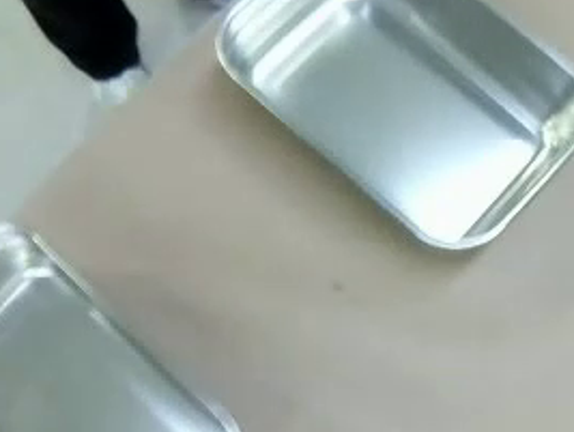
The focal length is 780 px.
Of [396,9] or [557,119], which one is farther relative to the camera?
[396,9]

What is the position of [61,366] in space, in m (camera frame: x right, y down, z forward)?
(-0.126, 0.080, 0.415)

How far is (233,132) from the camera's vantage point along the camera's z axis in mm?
453

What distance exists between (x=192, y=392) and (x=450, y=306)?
14.6 centimetres

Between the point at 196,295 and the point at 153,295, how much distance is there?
0.080 ft

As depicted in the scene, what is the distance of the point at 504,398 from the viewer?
398 millimetres

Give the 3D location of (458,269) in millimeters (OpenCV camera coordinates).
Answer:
(94, 29, 421)

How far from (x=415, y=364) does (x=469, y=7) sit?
0.661 feet

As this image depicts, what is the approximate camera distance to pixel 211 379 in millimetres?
410

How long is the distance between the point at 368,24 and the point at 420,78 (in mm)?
48

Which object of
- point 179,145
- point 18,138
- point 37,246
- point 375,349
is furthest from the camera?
point 18,138

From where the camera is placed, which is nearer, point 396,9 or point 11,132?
point 396,9

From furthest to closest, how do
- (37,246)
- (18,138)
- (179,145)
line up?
(18,138) → (179,145) → (37,246)

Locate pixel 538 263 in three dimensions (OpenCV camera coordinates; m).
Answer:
(0.140, 0.025, 0.419)

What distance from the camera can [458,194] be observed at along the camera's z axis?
43.2cm

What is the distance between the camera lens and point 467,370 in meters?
0.404

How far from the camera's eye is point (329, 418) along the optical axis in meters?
0.401

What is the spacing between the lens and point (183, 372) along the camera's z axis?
41.2 centimetres

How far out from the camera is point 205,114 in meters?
0.458

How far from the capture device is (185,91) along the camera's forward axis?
46.3 centimetres

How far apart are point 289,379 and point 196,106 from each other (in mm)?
169

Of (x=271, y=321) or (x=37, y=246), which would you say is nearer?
(x=37, y=246)

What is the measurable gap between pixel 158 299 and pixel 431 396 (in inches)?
6.22
